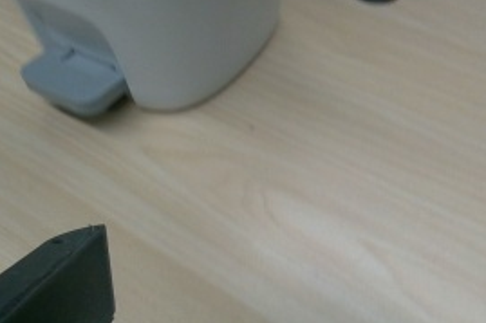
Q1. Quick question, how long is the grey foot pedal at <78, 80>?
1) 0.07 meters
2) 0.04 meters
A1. 1

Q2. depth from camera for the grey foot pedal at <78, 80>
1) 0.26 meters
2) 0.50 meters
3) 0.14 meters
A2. 1

